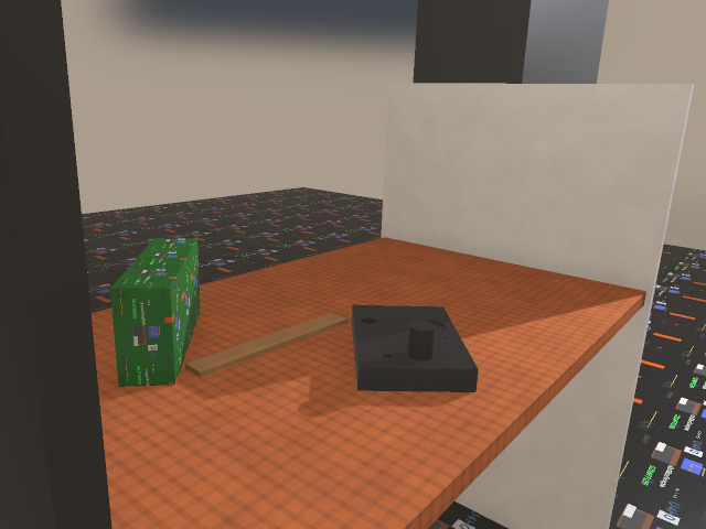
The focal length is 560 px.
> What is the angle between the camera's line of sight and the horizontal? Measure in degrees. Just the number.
16
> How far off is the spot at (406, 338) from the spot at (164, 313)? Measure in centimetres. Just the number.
30.3
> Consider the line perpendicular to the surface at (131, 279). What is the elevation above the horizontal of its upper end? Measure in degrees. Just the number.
90
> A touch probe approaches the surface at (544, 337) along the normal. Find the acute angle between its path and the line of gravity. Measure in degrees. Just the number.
0
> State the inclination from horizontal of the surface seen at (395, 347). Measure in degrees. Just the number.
0
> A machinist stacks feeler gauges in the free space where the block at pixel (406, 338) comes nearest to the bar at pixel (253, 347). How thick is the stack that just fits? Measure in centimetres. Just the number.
0.6
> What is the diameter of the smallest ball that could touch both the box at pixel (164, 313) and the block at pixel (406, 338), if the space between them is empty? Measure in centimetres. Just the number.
21.3
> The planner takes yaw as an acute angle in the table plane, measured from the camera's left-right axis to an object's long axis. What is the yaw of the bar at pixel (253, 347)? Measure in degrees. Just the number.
48
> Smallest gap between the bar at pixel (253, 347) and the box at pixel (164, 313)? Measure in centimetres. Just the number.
0.5
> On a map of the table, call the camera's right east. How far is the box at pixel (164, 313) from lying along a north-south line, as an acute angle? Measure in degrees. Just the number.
9
